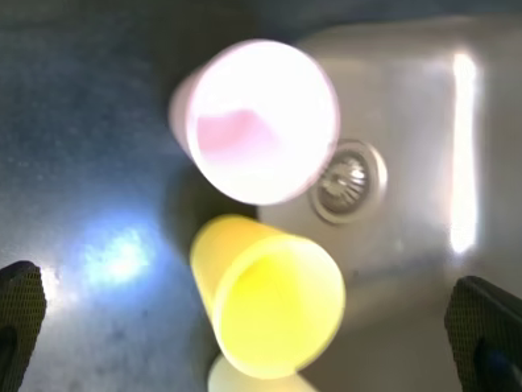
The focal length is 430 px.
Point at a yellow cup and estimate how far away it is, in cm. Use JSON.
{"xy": [268, 277], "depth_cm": 27.3}
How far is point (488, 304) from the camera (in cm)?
7.7
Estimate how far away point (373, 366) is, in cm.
37.4
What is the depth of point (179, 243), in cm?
28.9
